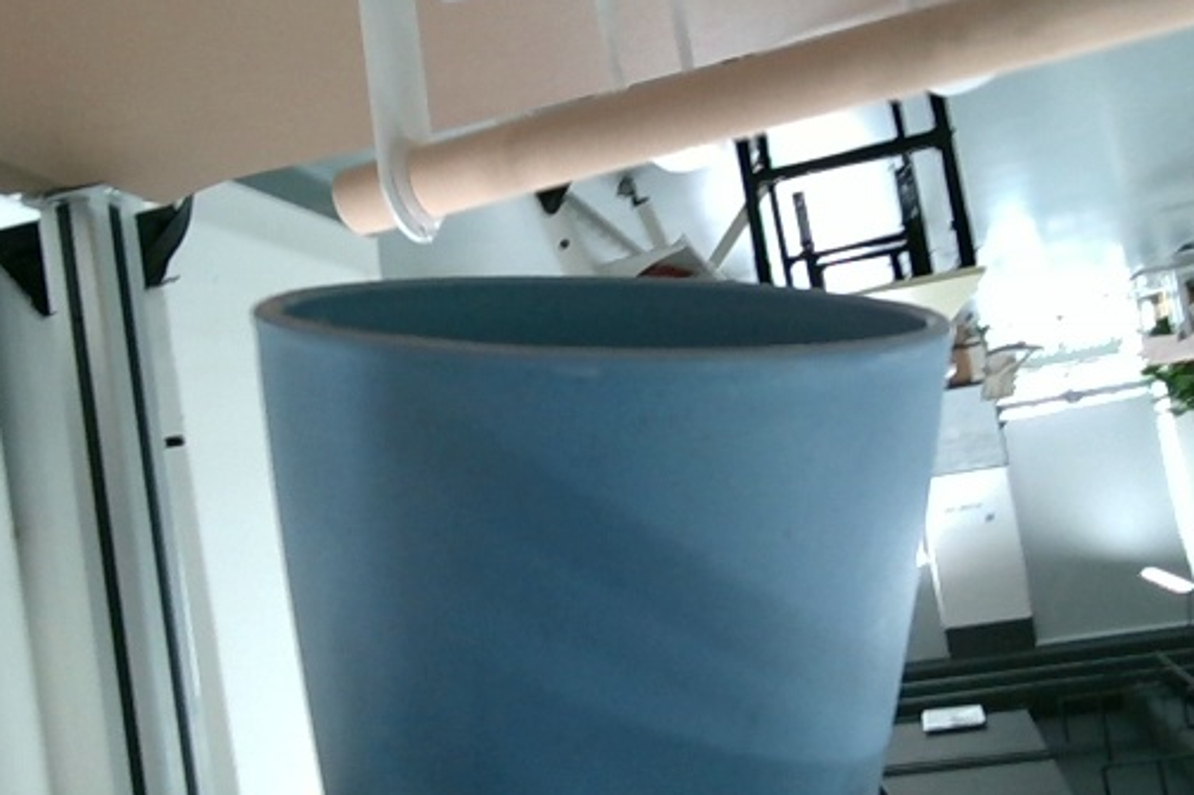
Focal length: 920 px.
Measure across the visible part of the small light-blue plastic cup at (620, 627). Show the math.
True span ≈ 6.8 cm
Endpoints: (295, 627), (910, 627)
Span in the image = 910 - 295 = 615 px
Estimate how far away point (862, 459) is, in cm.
9.0
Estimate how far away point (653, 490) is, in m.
0.082
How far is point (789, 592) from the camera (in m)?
0.090
